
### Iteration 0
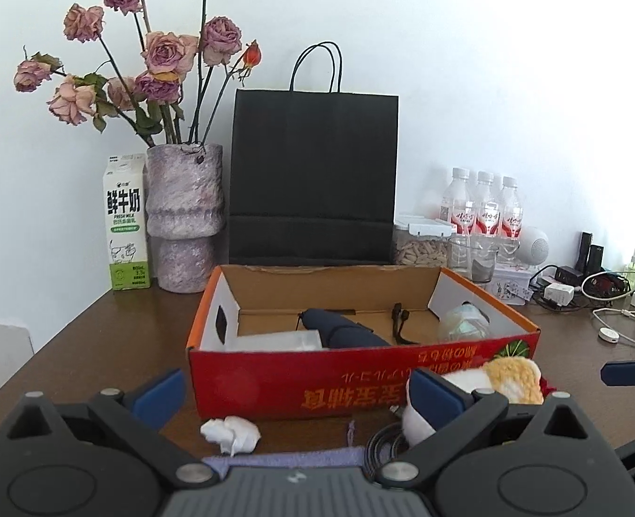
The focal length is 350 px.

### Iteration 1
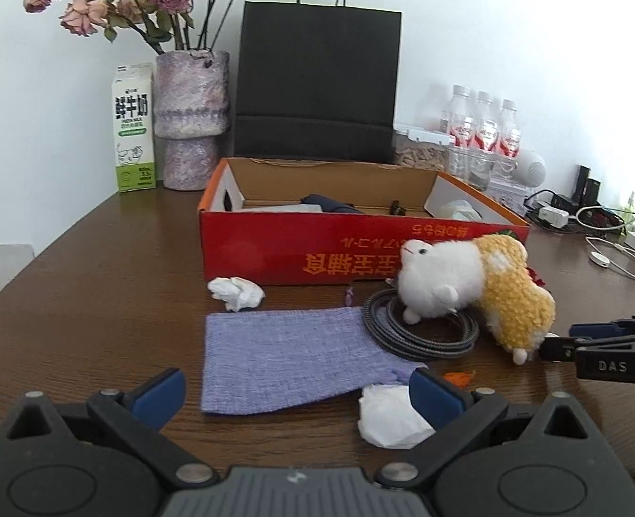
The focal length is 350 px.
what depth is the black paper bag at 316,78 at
50.2 cm.
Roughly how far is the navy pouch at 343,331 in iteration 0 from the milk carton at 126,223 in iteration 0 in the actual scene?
41.1 cm.
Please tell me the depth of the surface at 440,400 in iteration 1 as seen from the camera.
10.6 cm.
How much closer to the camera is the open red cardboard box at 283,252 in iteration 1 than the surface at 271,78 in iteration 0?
28.4 cm.
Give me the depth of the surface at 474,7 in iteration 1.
53.2 cm.
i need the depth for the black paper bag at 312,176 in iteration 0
52.2 cm.
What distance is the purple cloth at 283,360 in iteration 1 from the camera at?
22.2 cm.
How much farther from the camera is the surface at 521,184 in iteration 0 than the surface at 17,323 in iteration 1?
43.9 cm.
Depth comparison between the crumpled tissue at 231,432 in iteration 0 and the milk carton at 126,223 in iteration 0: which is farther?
The milk carton.
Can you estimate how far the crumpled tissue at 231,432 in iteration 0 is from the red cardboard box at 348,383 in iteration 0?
9.9 cm.
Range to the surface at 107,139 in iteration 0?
57.3 cm.
